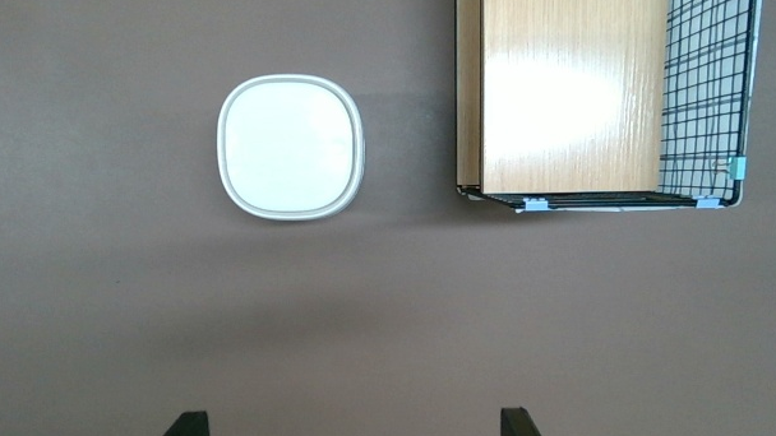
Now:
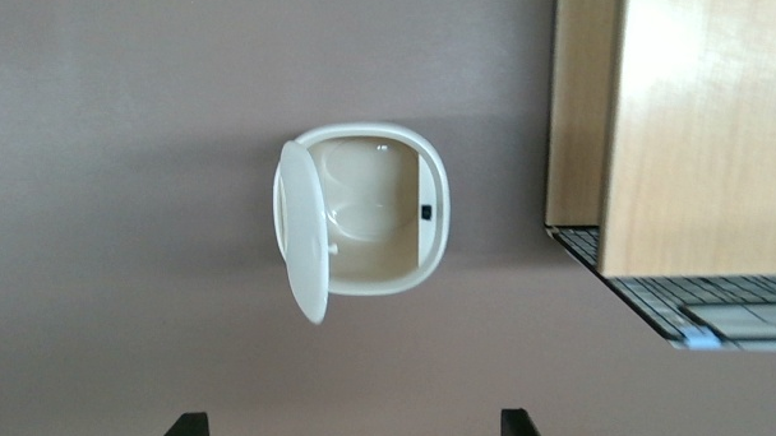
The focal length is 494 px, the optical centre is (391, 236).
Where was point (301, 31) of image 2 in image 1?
[249, 22]
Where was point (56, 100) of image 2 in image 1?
[35, 78]
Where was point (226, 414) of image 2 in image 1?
[175, 372]
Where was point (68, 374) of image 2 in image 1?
[26, 334]
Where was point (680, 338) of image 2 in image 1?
[523, 204]
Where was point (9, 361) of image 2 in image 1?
out of view
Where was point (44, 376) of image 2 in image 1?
[2, 337]
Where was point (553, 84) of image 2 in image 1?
[456, 65]
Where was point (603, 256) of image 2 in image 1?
[482, 177]
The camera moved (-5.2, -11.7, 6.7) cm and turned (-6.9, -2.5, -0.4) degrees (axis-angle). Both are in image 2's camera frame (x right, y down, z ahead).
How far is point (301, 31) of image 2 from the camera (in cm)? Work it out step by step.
Match in image 1: (249, 22)
Lens distortion: small
With the camera's turn undone = (249, 22) rotated by (6.9, 2.5, 0.4) degrees = (266, -51)
Shift in y = -51 - 31 = -82 px
Pixels from centre = -51 - 236 = -287 px
Depth = (focal length × move down - pixels from centre × move ahead) / shift = (494 × (-11.7) - (-287) × 6.7) / (-82) = (-5779.8 - (-1922.9)) / (-82) = -3856.9 / (-82) = 47.0 cm
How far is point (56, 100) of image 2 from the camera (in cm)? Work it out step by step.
Match in image 1: (35, 78)
Lens distortion: small
With the camera's turn undone = (35, 78) rotated by (6.9, 2.5, 0.4) degrees = (52, 13)
Shift in y = 13 - 100 = -87 px
Pixels from centre = 13 - 236 = -223 px
Depth = (focal length × move down - pixels from centre × move ahead) / shift = (494 × (-11.7) - (-223) × 6.7) / (-87) = (-5779.8 - (-1494.1)) / (-87) = -4285.7 / (-87) = 49.3 cm
